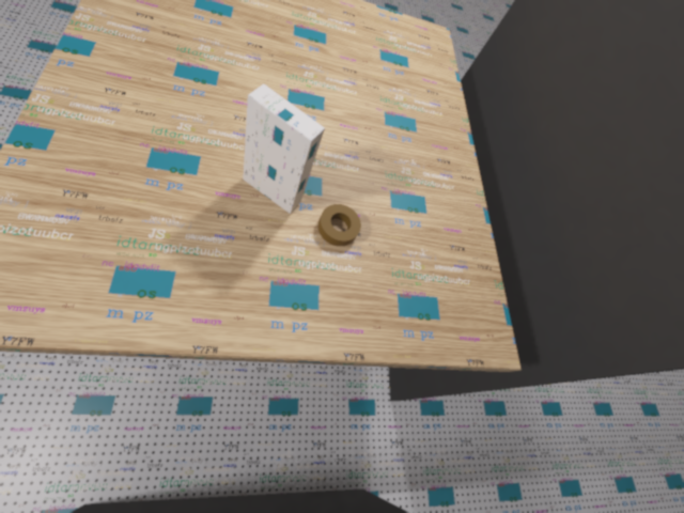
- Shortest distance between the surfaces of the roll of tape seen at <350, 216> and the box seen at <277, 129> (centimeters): 3.8
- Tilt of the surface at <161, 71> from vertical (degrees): 90
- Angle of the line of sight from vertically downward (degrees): 30
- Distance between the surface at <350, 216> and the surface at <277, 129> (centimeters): 17.5
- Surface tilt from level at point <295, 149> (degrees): 90
